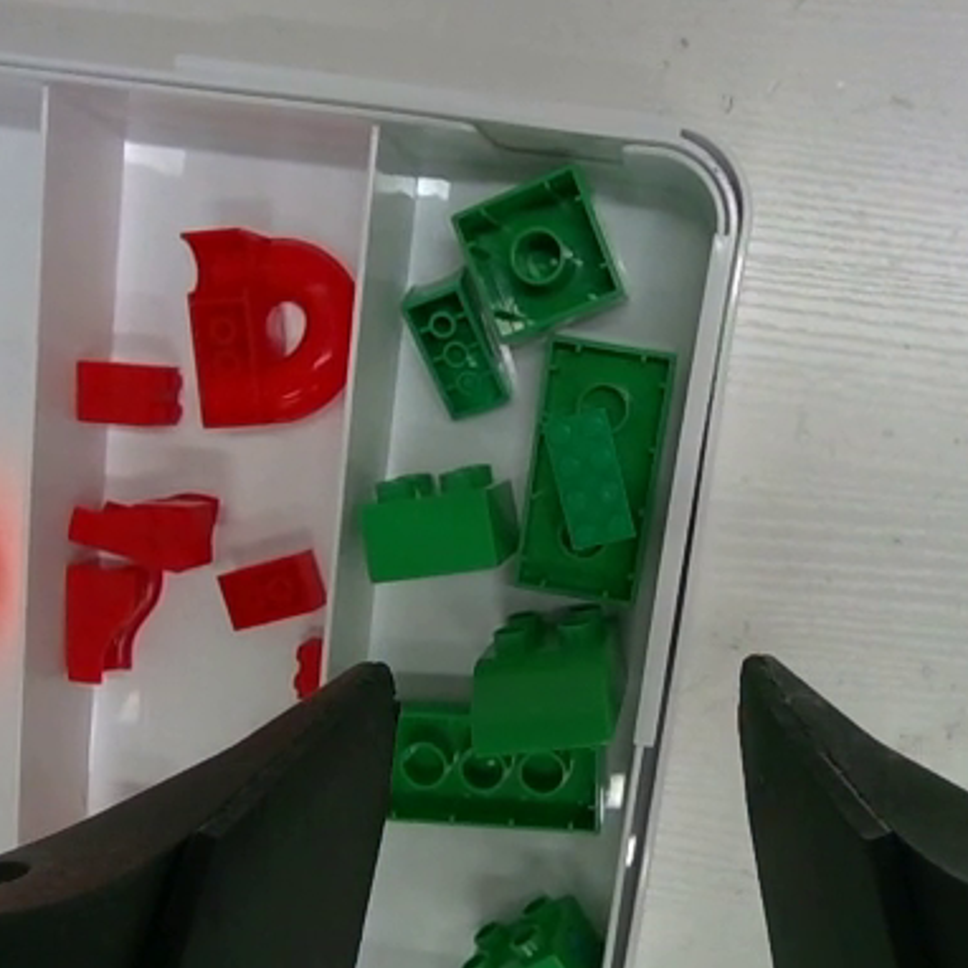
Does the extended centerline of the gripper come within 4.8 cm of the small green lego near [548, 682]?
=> no
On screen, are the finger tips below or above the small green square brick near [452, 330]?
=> below
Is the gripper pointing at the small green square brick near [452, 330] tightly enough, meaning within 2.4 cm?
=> no
